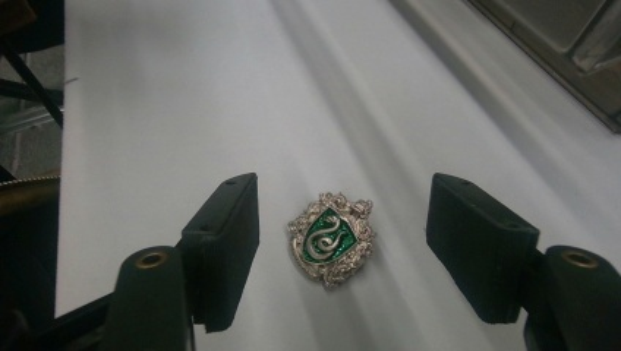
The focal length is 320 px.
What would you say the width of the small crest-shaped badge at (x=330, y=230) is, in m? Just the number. 0.039
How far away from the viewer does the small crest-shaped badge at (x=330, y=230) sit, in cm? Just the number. 12.9
